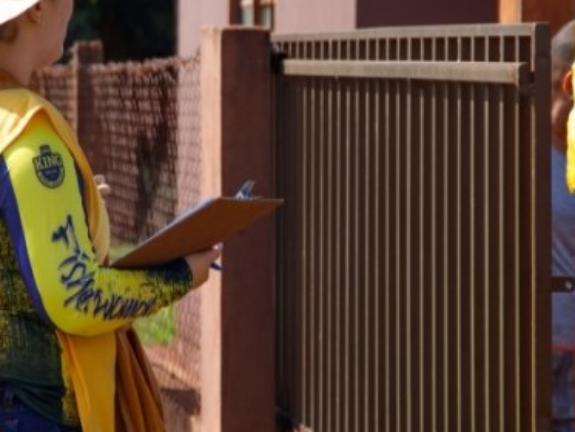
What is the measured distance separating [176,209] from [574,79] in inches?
129

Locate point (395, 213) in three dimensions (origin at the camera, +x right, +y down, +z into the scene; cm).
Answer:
(25, -1, 391)

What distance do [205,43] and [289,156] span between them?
1.62 feet

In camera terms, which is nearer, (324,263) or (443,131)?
(443,131)

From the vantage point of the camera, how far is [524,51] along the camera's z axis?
3180 millimetres

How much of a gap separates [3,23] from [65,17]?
140mm

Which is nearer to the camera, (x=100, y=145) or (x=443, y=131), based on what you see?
(x=443, y=131)

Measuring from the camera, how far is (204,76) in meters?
5.18

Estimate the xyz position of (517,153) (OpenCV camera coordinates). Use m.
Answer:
(0.43, -0.12, 3.21)

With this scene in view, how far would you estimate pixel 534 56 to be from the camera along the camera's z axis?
313cm

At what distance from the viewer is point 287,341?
16.2 ft

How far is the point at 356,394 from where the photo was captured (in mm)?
4262

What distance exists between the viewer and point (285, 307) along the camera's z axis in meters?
4.94

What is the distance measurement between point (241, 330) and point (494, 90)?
6.16ft

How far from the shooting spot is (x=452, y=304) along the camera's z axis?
356 cm

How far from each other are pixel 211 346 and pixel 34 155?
2.24m

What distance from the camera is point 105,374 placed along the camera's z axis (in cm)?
315

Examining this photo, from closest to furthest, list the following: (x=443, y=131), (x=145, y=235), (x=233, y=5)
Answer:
(x=443, y=131) < (x=145, y=235) < (x=233, y=5)

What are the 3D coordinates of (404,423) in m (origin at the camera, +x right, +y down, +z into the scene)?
(0.27, 0.47, 3.92)

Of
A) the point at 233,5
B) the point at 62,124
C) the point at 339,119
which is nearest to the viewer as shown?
the point at 62,124

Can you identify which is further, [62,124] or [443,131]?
[443,131]

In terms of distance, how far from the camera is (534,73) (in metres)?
3.12

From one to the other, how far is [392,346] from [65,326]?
3.85 feet
